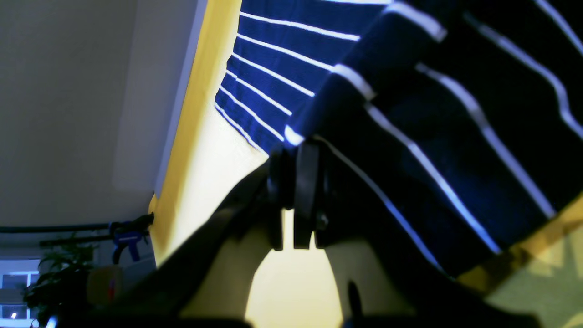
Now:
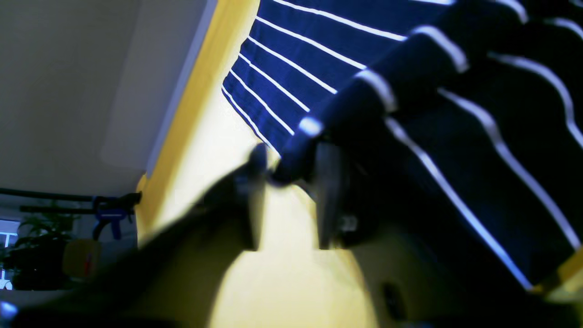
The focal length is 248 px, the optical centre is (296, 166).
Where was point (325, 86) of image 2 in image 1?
[303, 91]
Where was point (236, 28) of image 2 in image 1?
[220, 47]
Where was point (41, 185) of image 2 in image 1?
[59, 218]
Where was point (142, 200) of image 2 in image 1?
[155, 221]
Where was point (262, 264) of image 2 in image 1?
[271, 264]
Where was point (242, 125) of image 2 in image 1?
[236, 136]
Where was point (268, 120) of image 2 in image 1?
[258, 128]
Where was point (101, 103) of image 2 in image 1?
[105, 133]
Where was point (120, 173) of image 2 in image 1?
[130, 198]
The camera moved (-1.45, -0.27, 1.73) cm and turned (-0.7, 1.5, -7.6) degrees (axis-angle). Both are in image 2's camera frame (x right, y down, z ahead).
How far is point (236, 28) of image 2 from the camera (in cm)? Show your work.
Same point in image 1: (220, 47)
Lens distortion: small
With the camera's turn undone = (220, 47) rotated by (0.7, -1.5, 7.6) degrees = (229, 33)
Shift in x = 229 - 236 = -7 px, too small to triangulate
Depth ≈ 41.7 cm
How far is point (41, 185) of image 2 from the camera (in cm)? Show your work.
Same point in image 1: (59, 218)
Lens distortion: small
With the camera's turn undone = (59, 218) rotated by (0.7, -1.5, 7.6) degrees = (42, 183)
Shift in y = 183 - 185 = -2 px, too small to triangulate
Depth ≈ 64.7 cm
